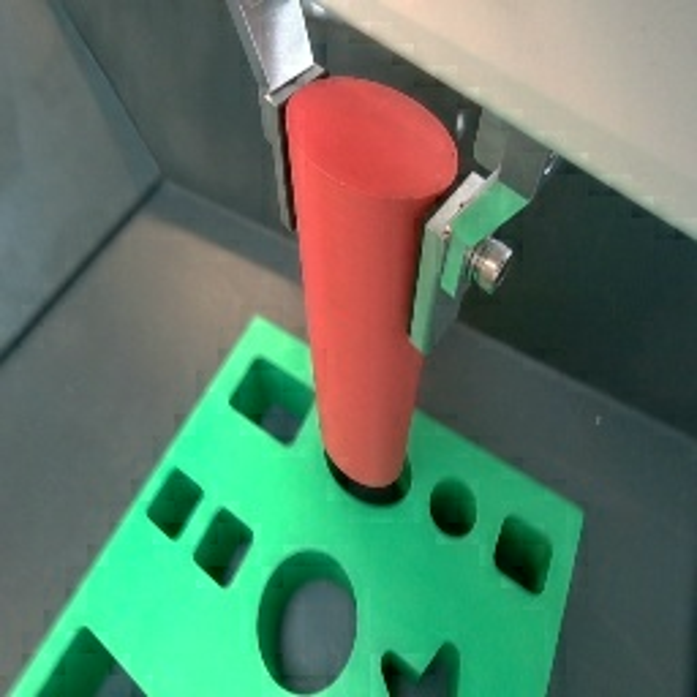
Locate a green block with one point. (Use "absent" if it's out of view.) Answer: (137,586)
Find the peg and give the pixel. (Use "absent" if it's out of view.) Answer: (363,328)
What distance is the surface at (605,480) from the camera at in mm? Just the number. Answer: 289
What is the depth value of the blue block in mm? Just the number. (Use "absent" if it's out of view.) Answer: absent
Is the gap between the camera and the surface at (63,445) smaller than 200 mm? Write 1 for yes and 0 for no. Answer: 0
